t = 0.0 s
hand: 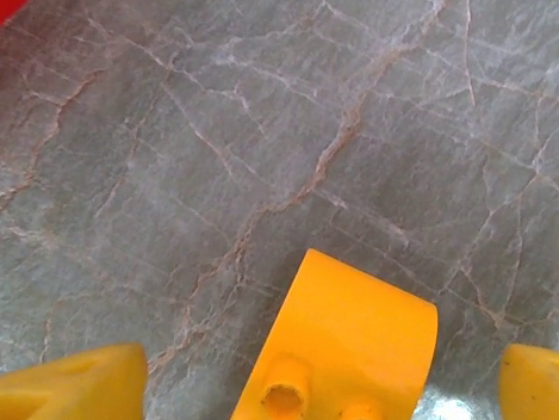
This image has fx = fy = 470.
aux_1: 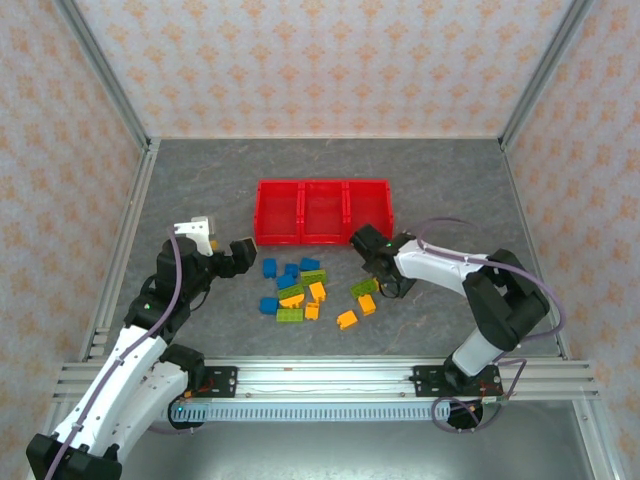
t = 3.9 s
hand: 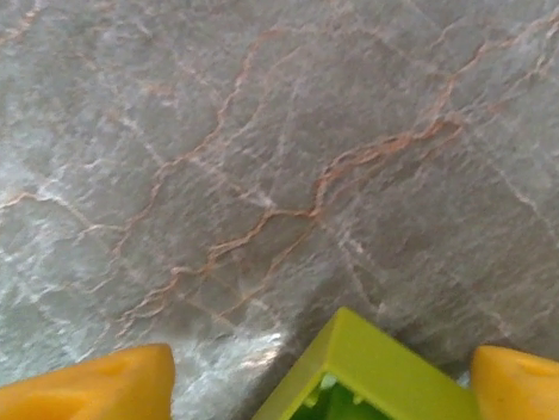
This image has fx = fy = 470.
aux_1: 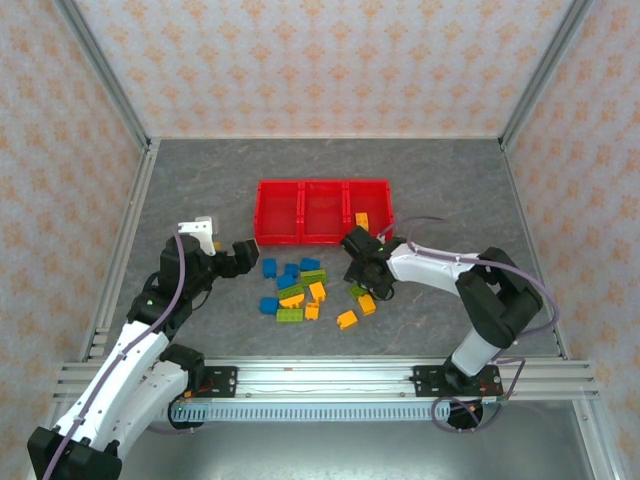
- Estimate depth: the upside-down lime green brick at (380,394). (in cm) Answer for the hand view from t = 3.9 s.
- It's 7.6 centimeters away.
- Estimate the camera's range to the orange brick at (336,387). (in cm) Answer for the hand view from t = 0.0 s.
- That's 8.8 centimeters.
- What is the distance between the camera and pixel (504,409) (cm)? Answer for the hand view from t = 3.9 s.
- About 7.7 centimeters from the camera.
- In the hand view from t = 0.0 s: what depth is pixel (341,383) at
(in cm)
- Roughly 8.8 centimeters from the viewpoint.
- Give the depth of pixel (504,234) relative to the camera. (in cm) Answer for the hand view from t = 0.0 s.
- I'd estimate 9.9 centimeters.
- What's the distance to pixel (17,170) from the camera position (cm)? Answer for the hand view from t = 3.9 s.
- Maybe 10.4 centimeters.
